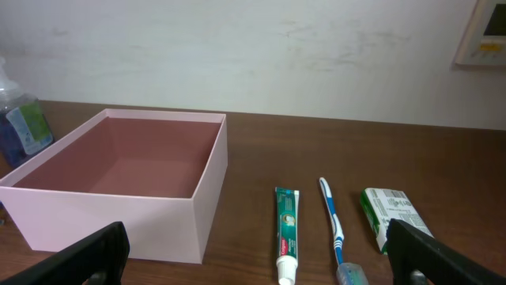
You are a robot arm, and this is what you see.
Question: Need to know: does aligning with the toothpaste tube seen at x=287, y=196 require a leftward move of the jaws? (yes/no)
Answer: No.

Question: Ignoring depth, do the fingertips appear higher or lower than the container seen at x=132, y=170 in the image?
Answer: Lower.

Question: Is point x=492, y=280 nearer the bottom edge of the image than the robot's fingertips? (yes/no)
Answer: Yes.

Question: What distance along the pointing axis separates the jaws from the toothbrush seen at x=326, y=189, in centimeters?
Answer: 23.6

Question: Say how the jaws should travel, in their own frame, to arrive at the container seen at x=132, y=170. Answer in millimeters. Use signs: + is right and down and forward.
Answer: [-195, 145, 287]

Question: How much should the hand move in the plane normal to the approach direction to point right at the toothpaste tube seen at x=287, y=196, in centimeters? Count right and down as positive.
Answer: [4.8, 14.2]

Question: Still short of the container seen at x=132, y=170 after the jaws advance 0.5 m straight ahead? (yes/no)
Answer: No.

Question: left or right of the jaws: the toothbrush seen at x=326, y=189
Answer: right

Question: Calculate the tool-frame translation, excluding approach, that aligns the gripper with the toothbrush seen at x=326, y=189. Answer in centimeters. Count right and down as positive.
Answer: [10.7, 14.5]

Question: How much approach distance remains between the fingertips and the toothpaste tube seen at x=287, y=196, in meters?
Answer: 0.215

